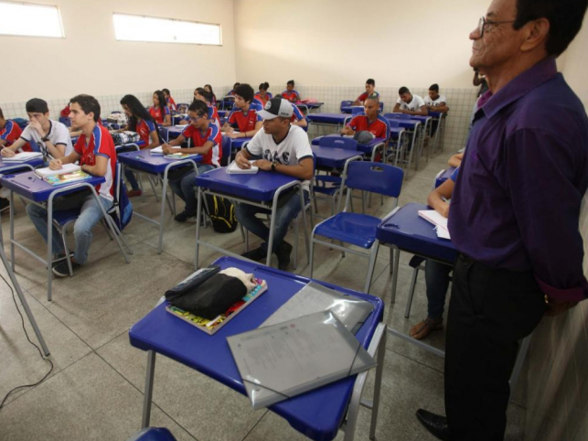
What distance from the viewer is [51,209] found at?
2118 mm

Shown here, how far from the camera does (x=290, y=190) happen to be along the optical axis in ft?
8.54

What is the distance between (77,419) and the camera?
152 centimetres

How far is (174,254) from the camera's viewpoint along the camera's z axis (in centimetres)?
297

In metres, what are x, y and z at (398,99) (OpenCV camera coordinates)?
(2.21, -2.63, 7.53)

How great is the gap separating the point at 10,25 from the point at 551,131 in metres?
7.47

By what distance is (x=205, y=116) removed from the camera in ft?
11.2

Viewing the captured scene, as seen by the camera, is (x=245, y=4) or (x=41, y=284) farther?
(x=245, y=4)

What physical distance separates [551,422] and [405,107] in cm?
627

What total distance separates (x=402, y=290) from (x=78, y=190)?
2.58 m

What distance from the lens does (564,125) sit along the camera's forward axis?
33.3 inches

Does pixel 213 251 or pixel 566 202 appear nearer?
pixel 566 202

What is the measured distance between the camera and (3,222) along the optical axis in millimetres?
3580

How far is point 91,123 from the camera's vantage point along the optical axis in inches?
103

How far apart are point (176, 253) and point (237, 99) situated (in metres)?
2.56

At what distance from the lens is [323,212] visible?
3933 mm

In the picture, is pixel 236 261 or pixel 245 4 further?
pixel 245 4

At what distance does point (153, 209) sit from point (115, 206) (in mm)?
1257

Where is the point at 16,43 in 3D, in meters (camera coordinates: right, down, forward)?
(-4.71, -3.00, 5.18)

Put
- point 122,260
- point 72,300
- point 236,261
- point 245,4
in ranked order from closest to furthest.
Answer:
1. point 236,261
2. point 72,300
3. point 122,260
4. point 245,4

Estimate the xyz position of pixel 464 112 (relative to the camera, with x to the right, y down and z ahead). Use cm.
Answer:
(335, -218, 710)

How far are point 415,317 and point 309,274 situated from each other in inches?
31.2

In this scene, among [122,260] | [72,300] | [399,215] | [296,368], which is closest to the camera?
[296,368]
